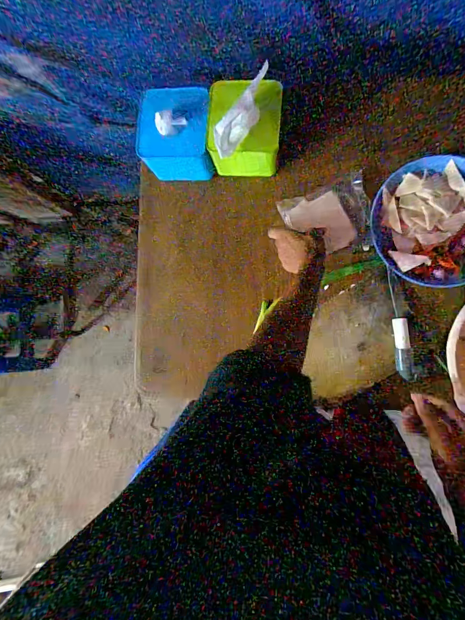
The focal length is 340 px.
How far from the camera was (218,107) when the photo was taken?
0.565m

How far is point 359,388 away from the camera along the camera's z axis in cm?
60.1

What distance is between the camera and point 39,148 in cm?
47.6

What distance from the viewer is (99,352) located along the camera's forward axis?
0.561 metres

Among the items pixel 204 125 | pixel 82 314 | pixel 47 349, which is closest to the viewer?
pixel 47 349

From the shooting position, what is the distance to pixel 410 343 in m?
0.569

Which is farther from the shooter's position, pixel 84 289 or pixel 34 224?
pixel 84 289

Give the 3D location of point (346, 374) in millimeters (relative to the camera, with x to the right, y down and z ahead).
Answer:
(206, 117, 609)

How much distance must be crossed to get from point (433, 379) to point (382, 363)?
79 millimetres

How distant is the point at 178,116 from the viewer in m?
0.576

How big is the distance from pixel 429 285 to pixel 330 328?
0.589 ft

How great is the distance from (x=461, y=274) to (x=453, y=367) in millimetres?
178

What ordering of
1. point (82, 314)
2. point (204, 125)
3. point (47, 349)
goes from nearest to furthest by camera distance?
point (47, 349) → point (82, 314) → point (204, 125)

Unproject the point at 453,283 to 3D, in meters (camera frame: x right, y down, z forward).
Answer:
(0.380, -0.046, 0.575)

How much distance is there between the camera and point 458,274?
0.576 metres

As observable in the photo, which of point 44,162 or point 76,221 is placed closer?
point 44,162

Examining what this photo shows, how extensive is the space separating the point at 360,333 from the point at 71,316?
0.487 m

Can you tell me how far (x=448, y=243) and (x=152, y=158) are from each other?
54.0cm

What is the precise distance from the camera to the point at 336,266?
0.605 m

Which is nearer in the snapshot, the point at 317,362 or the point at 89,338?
the point at 89,338

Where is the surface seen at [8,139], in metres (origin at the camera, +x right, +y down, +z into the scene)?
(-0.289, -0.220, 0.434)

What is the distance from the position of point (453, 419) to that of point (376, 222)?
0.338m

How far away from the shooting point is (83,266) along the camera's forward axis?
1.794 ft
